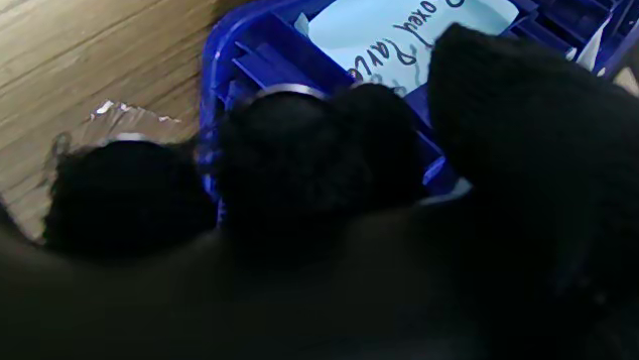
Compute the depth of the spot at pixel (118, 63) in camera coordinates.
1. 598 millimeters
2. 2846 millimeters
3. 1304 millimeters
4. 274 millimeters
4.
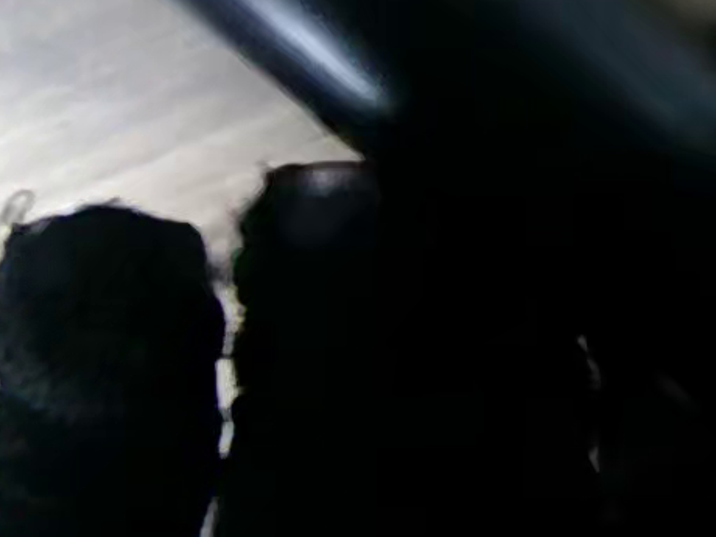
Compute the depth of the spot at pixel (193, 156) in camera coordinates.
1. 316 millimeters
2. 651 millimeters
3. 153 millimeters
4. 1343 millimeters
3.
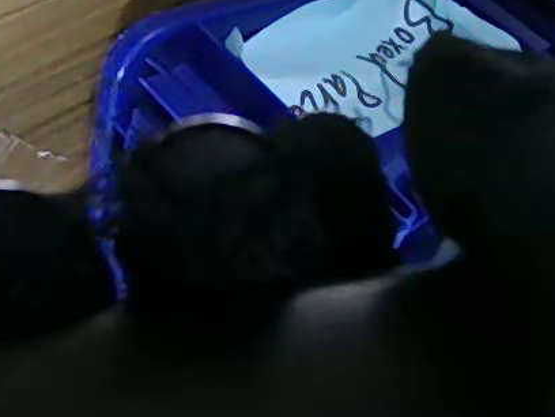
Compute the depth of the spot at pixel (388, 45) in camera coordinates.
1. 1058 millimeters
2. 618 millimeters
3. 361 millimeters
3.
